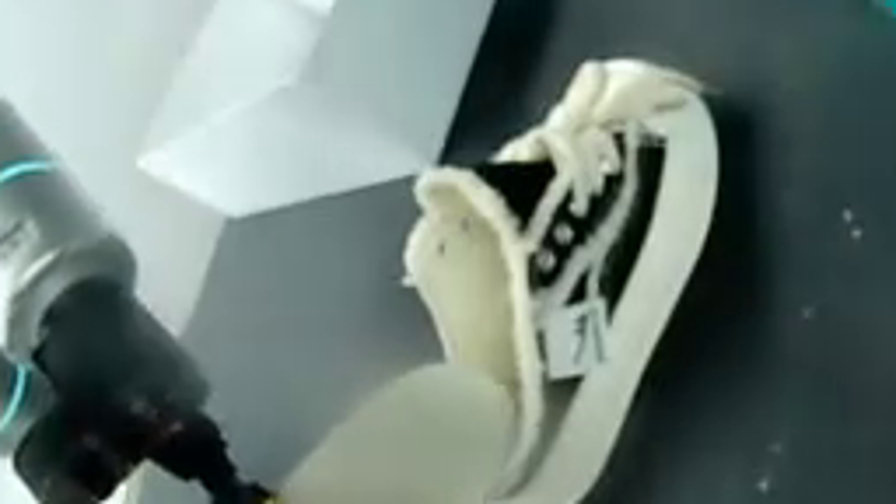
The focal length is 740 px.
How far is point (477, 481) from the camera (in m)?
0.342
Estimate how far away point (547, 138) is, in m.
0.360
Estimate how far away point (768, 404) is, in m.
0.325
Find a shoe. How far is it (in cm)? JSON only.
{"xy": [551, 253], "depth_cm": 33.3}
